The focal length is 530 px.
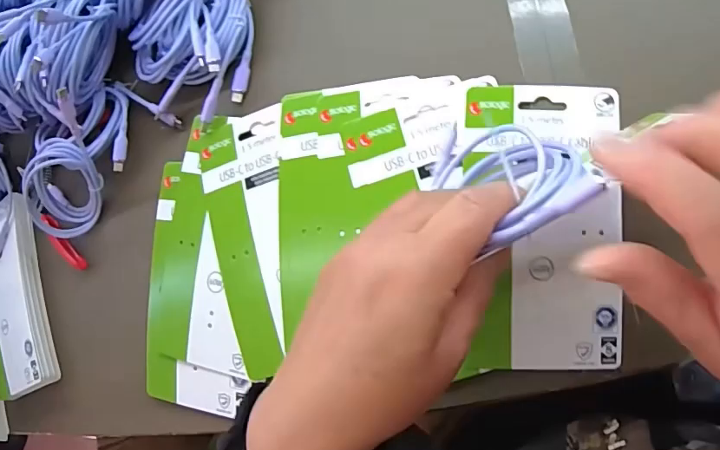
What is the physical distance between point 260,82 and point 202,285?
186mm

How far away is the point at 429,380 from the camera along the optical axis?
19.2 cm

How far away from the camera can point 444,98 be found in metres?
0.340

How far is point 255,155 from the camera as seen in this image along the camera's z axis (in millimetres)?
376

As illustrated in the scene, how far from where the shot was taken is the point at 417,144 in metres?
0.340

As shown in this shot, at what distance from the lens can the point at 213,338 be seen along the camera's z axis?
37.3 cm

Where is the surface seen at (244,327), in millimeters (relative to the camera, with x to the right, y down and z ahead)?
(-84, 69, 363)

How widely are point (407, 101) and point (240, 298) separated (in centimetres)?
17.5

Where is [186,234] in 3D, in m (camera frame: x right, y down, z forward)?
(-0.133, 0.006, 0.389)

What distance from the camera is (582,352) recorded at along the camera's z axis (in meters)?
0.295

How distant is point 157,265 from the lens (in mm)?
397

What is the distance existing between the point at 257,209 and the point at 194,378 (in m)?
0.135

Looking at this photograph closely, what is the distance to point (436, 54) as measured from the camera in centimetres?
36.3

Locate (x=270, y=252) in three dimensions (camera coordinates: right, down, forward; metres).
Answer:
(-0.062, 0.018, 0.364)

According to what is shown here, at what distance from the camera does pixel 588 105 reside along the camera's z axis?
31.2 cm
